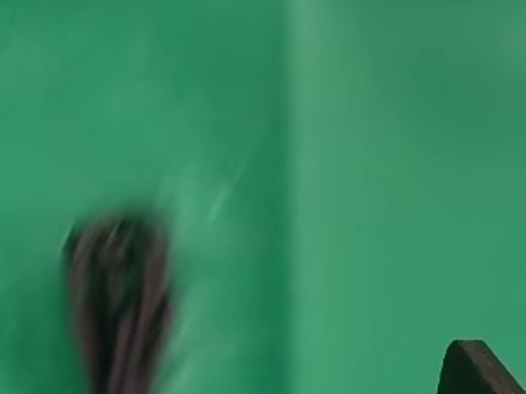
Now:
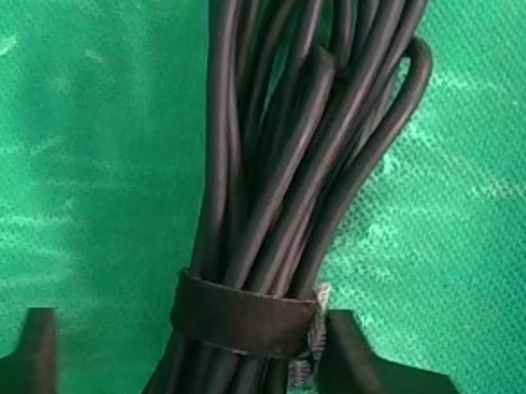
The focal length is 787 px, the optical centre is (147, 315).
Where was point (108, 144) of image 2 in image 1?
[56, 366]
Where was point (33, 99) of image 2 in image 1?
[14, 352]
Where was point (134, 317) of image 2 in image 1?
out of view
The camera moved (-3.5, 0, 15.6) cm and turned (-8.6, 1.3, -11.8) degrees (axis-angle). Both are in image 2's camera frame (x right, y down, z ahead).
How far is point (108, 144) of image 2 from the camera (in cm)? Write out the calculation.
Same point in image 1: (56, 366)
Lens distortion: small
Without the rotation = (56, 366) rotated by (8.6, -1.3, 11.8) degrees = (41, 227)
Parallax in y = 227 − 144 = 83 px
Pixels from centre = 227 − 315 = -88 px
Depth = (focal length × move down − pixels from centre × move ahead) / parallax = (787 × 0 − (-88) × 15.6) / 83 = (0 − (-1372.8)) / 83 = 1372.8 / 83 = 16.5 cm
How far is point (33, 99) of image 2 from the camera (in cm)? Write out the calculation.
Same point in image 1: (14, 352)
Lens distortion: small
Without the rotation = (14, 352) rotated by (8.6, -1.3, 11.8) degrees = (2, 204)
Parallax in y = 204 − 99 = 105 px
Pixels from centre = 204 − 315 = -111 px
Depth = (focal length × move down − pixels from centre × move ahead) / parallax = (787 × 0 − (-111) × 15.6) / 105 = (0 − (-1731.6)) / 105 = 1731.6 / 105 = 16.5 cm
